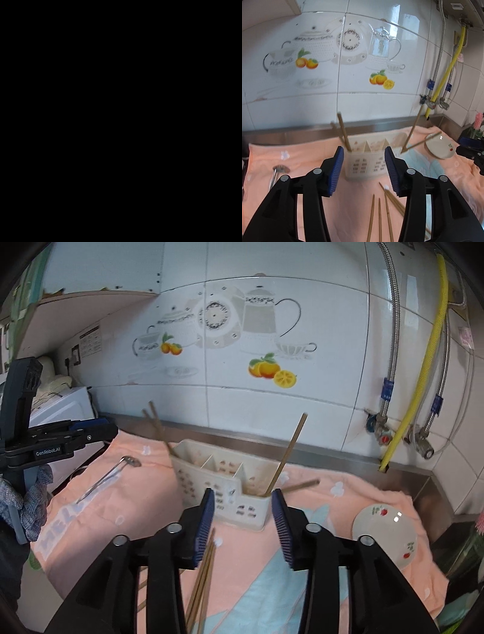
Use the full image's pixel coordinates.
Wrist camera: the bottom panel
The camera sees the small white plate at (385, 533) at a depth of 297 mm.
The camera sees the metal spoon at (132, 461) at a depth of 482 mm.
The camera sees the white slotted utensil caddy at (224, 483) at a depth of 293 mm.
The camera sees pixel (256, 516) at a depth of 324 mm.
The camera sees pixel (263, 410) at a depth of 402 mm.
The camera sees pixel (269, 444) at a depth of 417 mm.
